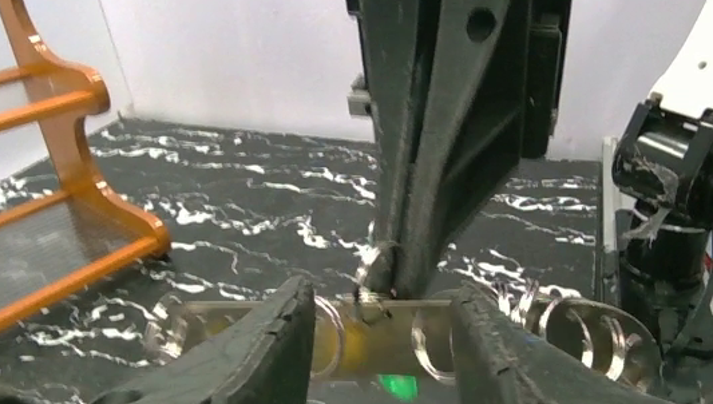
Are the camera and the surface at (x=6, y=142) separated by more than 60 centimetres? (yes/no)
Yes
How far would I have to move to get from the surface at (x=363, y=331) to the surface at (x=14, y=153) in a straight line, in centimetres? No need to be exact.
77 centimetres
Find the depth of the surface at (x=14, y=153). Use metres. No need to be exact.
0.77 metres
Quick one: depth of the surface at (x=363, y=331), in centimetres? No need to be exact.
16 centimetres
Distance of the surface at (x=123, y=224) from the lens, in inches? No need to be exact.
23 inches
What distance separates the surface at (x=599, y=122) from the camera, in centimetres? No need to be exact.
73 centimetres
